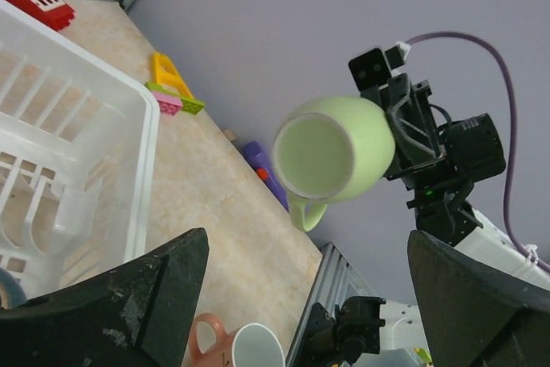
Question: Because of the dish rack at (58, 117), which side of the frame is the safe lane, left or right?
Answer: right

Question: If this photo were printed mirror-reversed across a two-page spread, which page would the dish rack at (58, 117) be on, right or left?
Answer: right

